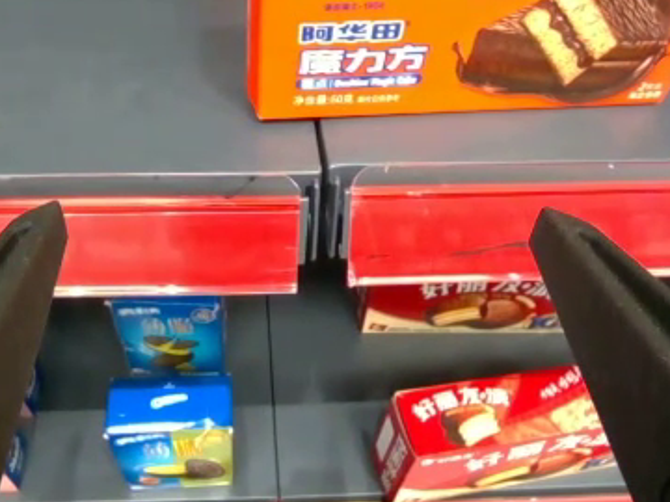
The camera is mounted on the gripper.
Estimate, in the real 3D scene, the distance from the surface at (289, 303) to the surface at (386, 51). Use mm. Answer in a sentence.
The surface at (289, 303) and the surface at (386, 51) are 455 mm apart.
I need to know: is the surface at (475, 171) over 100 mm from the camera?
Yes
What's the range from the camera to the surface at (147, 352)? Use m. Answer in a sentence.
In camera coordinates, the surface at (147, 352) has a depth of 0.552 m.
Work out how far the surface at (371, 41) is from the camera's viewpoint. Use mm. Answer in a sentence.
In camera coordinates, the surface at (371, 41) has a depth of 223 mm.
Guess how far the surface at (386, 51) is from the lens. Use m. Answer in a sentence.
The depth of the surface at (386, 51) is 0.227 m.
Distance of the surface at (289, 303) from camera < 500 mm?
No
